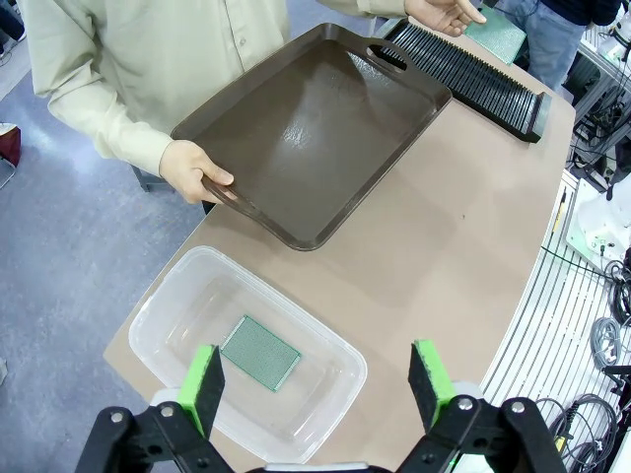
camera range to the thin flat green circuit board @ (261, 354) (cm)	57
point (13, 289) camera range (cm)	140
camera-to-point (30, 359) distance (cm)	130
